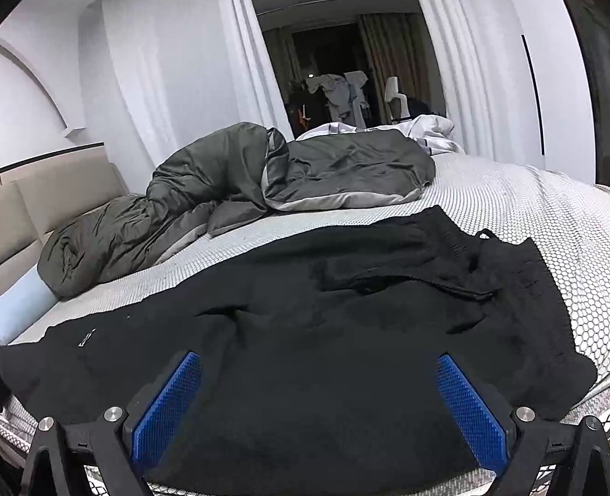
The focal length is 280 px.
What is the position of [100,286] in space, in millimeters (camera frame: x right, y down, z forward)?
(-702, 113, 777)

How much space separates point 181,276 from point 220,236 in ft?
0.839

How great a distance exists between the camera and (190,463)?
159 mm

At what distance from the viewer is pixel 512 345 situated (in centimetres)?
15.7

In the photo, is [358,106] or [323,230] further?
[358,106]

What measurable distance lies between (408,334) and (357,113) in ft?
12.514

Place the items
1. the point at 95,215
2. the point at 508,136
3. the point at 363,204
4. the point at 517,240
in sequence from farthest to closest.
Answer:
1. the point at 508,136
2. the point at 95,215
3. the point at 363,204
4. the point at 517,240

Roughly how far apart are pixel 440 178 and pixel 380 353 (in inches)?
29.81

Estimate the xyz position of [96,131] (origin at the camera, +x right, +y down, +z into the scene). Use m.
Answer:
(-1.832, -1.071, 1.846)

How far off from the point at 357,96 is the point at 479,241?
12.312ft

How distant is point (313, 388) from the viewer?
0.181 meters

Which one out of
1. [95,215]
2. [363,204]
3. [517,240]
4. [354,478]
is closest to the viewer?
[354,478]

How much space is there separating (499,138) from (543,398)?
82.92 inches

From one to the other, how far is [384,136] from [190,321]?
1044 mm

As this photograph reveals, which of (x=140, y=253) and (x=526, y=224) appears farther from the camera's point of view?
(x=140, y=253)

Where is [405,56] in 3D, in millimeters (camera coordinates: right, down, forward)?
(1323, -2654, 3051)

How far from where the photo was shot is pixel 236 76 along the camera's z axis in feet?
5.454

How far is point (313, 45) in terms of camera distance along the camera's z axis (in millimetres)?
3381

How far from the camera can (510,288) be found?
0.206m

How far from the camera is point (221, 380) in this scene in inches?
8.57

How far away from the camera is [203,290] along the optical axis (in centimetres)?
44.5

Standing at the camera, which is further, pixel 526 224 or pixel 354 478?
pixel 526 224

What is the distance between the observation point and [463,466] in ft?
0.404
